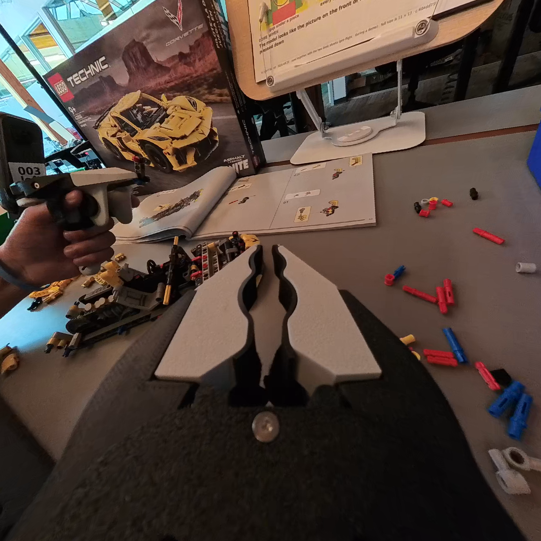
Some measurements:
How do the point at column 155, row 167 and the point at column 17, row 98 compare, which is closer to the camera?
point at column 155, row 167

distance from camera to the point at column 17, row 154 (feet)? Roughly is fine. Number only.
1

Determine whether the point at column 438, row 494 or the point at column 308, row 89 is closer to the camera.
point at column 438, row 494

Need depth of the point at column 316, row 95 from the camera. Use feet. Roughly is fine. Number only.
7

